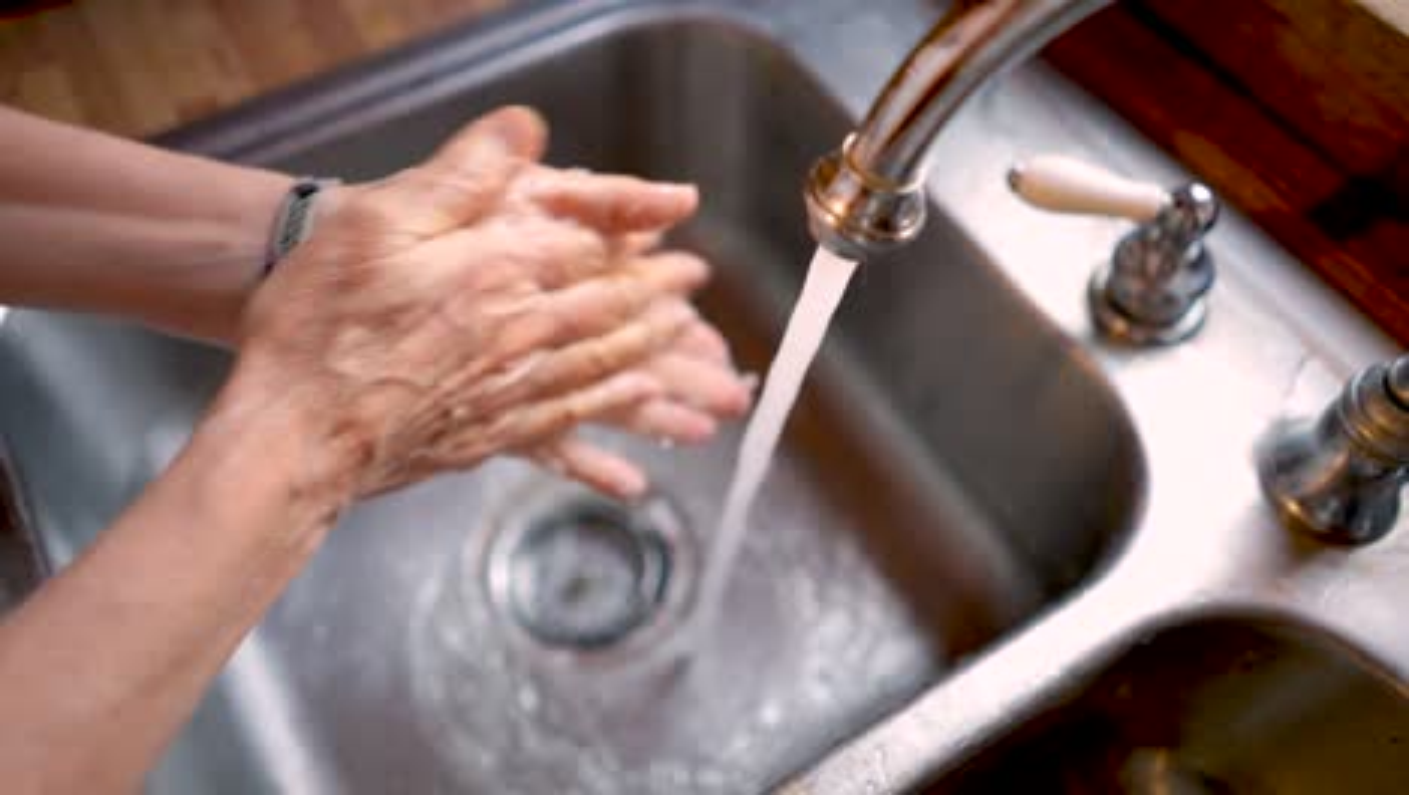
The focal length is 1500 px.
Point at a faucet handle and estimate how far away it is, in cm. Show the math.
Location: (1139, 257)
Endpoints: (1052, 155), (1199, 326)
Apparent span = sqrt((1199 - 1052)**2 + (326 - 155)**2) = 225 px
True span ~ 9.5 cm
Depth = focal length * true span / apparent span = 1500 * 9.5 / 225 = 63.3 cm
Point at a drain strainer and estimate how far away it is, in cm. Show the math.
Location: (582, 570)
Endpoints: (489, 588), (672, 549)
Apparent span = sqrt((672 - 489)**2 + (588 - 549)**2) = 187 px
True span ~ 9.9 cm
Depth = focal length * true span / apparent span = 1500 * 9.9 / 187 = 79.4 cm
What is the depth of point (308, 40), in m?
0.754
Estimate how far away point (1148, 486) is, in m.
0.632
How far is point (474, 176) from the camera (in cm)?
62.0
